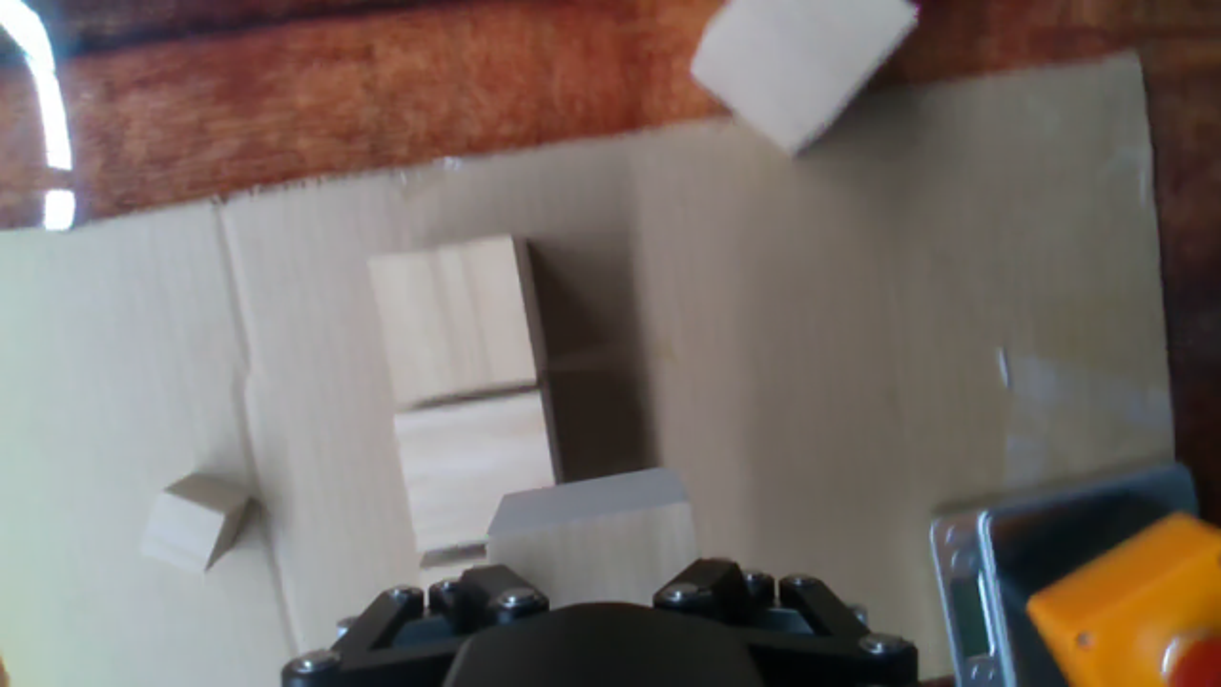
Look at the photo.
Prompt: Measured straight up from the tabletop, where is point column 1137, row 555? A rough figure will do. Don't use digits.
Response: seven centimetres

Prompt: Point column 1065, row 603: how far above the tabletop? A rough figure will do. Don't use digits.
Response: seven centimetres

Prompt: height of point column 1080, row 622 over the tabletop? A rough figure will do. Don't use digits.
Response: eight centimetres

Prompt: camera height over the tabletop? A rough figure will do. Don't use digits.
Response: forty-one centimetres

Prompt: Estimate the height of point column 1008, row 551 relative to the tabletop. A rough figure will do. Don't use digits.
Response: two centimetres

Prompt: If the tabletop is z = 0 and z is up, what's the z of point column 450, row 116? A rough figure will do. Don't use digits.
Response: zero centimetres

